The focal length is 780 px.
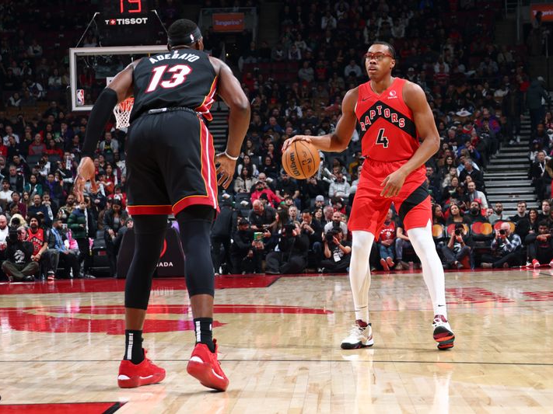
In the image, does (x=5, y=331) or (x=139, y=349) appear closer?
(x=139, y=349)

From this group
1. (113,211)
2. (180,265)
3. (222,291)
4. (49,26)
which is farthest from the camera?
(49,26)

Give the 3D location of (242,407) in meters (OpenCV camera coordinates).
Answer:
(-0.13, 0.78, 3.04)

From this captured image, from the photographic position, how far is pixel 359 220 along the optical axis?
16.6 feet

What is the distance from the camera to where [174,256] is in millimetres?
13056

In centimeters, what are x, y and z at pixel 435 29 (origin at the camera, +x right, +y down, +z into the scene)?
(500, -556, 2433)

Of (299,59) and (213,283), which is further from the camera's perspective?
(299,59)

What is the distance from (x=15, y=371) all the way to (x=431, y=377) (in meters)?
2.06

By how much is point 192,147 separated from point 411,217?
1968 mm

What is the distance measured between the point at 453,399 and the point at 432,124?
96.0 inches

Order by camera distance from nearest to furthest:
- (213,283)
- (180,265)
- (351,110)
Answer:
(213,283) → (351,110) → (180,265)

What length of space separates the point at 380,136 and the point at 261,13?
22.9m

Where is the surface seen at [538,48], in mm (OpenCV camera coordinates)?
(8187, -4956, 24204)

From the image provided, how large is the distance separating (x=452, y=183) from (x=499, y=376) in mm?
12676

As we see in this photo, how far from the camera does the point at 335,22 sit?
82.7 feet

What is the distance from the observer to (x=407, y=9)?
25.3 metres

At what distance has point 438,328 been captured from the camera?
457cm

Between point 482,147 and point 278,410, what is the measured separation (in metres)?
17.2

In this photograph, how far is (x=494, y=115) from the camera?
67.4ft

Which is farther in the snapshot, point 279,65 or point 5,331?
point 279,65

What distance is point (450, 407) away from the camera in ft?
9.70

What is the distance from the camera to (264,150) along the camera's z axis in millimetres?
18894

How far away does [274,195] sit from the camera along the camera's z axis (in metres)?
15.8
